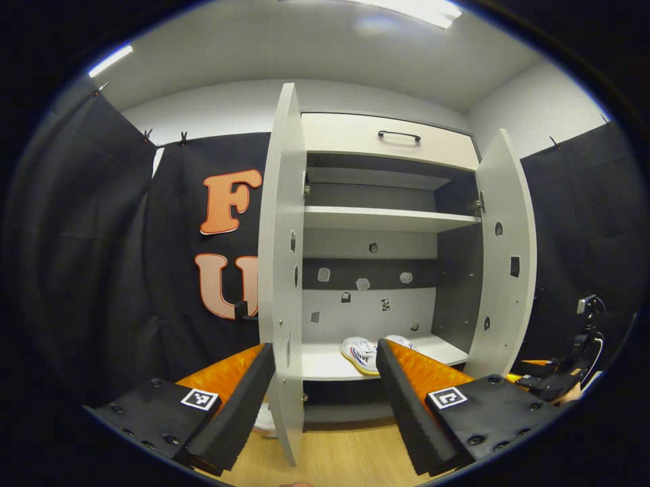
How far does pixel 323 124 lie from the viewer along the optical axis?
489 millimetres

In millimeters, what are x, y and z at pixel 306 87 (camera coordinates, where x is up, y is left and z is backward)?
(1211, 125, -1107)

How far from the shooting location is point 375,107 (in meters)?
1.098

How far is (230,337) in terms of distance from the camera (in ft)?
2.549

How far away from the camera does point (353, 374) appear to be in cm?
44.0

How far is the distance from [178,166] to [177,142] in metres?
0.202

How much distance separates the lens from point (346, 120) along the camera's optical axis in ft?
1.616

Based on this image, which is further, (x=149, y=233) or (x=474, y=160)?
(x=149, y=233)

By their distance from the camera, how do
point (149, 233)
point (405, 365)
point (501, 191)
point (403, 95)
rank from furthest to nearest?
point (403, 95) → point (149, 233) → point (501, 191) → point (405, 365)

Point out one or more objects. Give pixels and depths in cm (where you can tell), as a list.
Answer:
- dark handle (399,135): 49.1 cm
- shoe cabinet (389,220): 56.5 cm
- wooden floor (338,460)

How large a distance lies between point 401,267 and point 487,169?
0.485m

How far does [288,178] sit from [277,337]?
0.216 meters

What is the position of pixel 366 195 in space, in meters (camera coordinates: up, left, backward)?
(0.196, -0.148, -0.744)

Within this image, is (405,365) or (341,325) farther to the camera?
(341,325)

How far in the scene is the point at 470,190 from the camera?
0.515m

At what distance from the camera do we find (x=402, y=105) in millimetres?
1116

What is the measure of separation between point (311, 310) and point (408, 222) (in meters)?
0.458

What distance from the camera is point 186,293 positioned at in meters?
0.775
